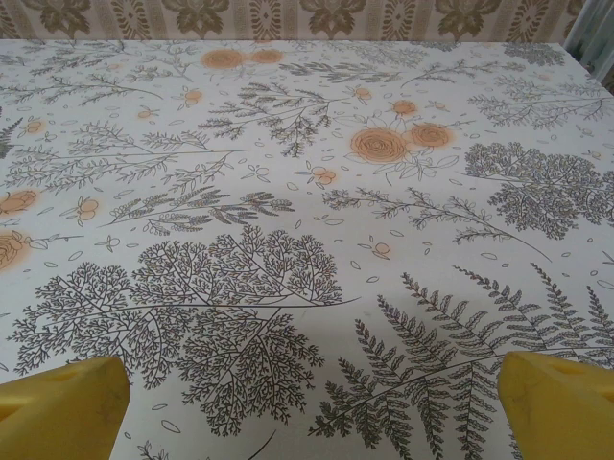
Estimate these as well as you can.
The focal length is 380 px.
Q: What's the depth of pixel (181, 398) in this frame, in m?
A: Approx. 0.156m.
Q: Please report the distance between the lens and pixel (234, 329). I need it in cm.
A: Approx. 17.6cm.
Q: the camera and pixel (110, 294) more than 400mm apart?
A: No.
